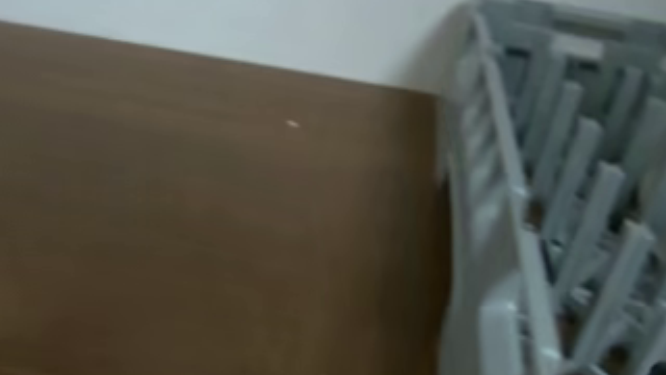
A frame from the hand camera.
the surface at [567, 198] distance from viewpoint: 16.3 inches
the surface at [340, 319] distance to camera: 14.0 inches
sensor-to-surface at [321, 53] distance: 23.7 inches
the surface at [475, 111] camera distance: 15.9 inches
sensor-to-surface at [221, 155] distance: 18.6 inches
depth at the surface at [525, 15]: 21.8 inches
the surface at [282, 286] z distance from camera: 14.6 inches
